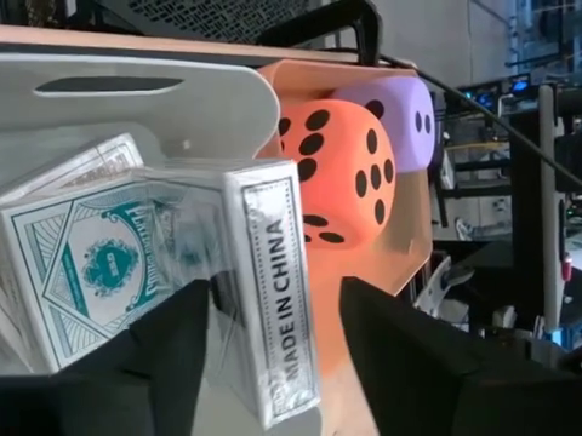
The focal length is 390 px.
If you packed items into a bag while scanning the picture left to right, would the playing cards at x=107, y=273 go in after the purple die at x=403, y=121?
no
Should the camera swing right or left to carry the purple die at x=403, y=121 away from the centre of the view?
left
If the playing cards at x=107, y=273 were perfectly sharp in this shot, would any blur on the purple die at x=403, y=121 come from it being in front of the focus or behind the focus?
behind the focus
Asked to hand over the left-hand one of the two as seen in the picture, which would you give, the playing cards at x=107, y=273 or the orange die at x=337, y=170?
the playing cards
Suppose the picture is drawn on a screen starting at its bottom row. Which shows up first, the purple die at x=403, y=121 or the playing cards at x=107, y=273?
the playing cards
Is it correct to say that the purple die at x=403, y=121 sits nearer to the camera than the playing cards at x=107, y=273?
no
